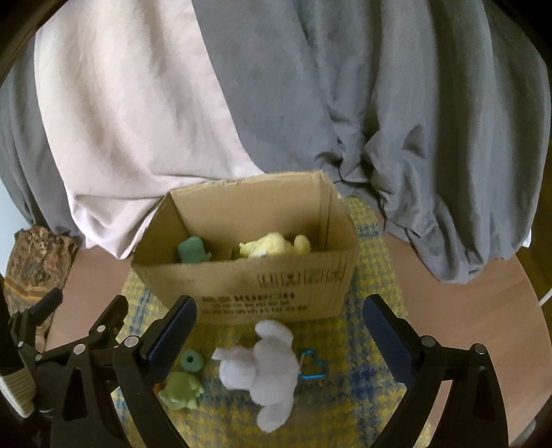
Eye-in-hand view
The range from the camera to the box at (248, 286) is 20 cm.
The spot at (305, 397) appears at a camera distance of 21 cm.
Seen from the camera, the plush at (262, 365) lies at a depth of 20 cm.
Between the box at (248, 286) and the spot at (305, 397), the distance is 16 cm.
